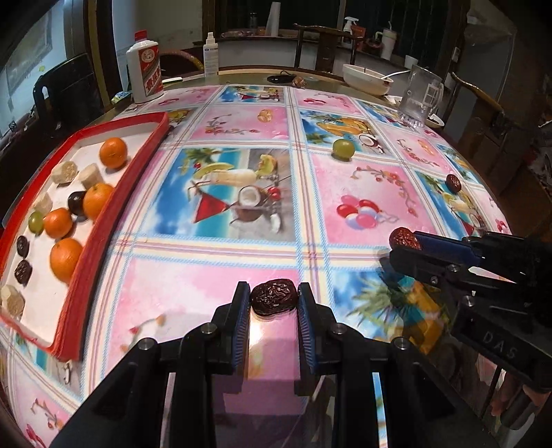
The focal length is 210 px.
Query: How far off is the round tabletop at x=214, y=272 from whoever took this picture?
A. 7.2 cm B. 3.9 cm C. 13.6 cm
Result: C.
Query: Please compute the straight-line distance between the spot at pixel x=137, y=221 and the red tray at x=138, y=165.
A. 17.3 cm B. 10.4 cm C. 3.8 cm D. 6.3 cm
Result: D.
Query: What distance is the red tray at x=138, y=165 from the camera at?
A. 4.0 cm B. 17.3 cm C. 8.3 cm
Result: B.
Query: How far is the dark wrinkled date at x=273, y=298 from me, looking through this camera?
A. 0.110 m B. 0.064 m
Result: A.
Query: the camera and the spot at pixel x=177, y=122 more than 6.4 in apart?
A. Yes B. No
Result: A.
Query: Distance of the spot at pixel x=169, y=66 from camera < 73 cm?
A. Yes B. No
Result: B.
